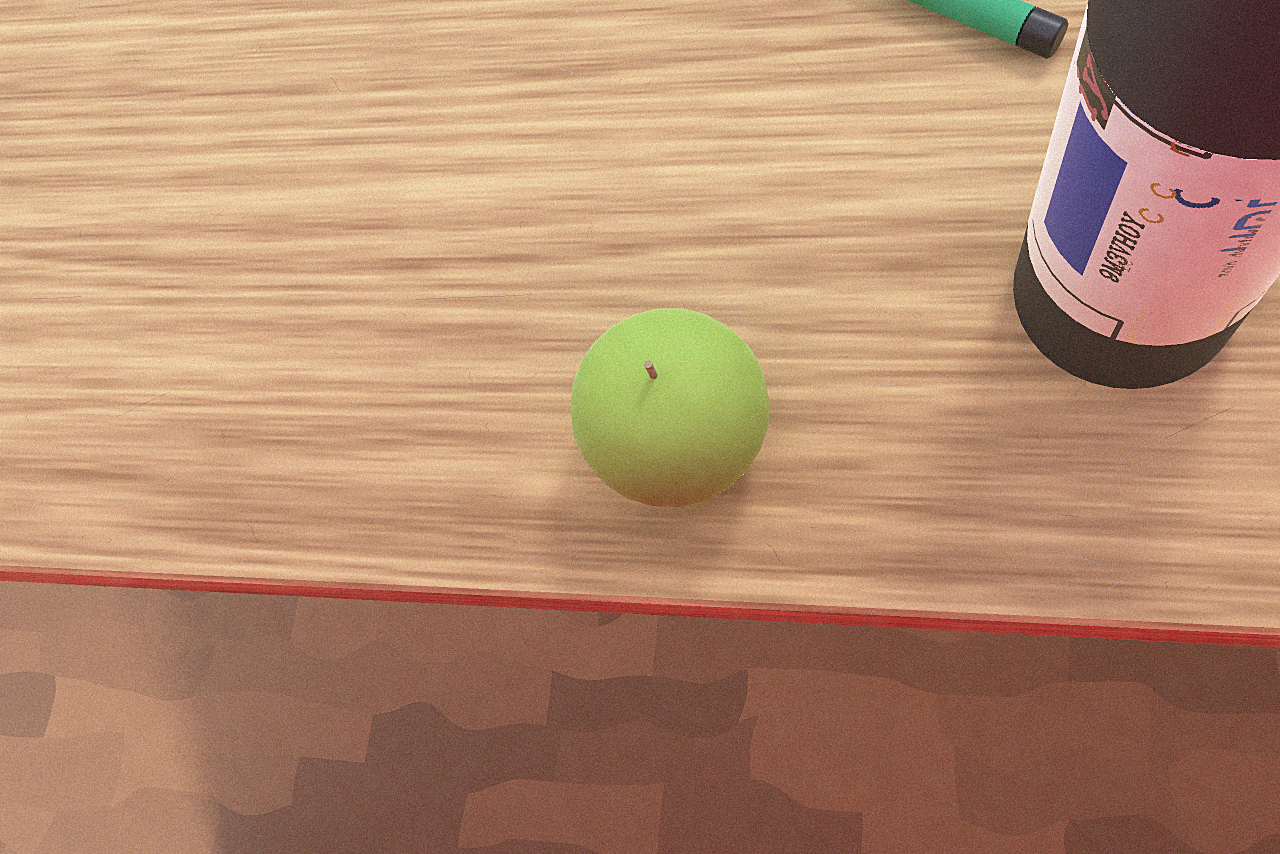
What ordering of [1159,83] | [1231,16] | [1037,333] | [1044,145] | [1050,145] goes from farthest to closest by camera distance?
1. [1044,145]
2. [1037,333]
3. [1050,145]
4. [1159,83]
5. [1231,16]

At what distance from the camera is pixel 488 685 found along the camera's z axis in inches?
47.08

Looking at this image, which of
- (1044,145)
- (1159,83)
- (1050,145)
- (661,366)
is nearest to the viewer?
(1159,83)

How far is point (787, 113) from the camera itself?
0.456 metres

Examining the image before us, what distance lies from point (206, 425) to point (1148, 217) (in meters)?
0.349

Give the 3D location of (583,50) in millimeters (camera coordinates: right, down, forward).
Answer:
(-24, -158, 484)

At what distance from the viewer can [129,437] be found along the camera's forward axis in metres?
0.466

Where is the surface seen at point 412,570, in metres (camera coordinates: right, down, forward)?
(-0.084, 0.053, 0.426)

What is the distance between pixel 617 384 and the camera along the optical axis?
367 mm

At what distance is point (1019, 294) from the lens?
0.404 metres

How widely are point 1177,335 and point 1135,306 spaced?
0.024 meters

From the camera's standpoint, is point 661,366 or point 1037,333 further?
point 1037,333

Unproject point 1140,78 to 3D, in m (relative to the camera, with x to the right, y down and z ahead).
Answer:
(0.111, -0.077, 0.257)

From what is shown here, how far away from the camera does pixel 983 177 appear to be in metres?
0.432

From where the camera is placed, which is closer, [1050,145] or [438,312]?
[1050,145]

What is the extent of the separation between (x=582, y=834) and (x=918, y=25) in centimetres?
89.1

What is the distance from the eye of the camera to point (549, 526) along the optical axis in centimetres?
42.1

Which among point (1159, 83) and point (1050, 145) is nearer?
point (1159, 83)

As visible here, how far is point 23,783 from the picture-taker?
4.124ft

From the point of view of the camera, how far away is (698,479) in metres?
0.370

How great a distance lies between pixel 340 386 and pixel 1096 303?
0.912 feet

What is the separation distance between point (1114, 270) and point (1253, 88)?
94mm

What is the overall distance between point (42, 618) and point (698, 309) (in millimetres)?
1155
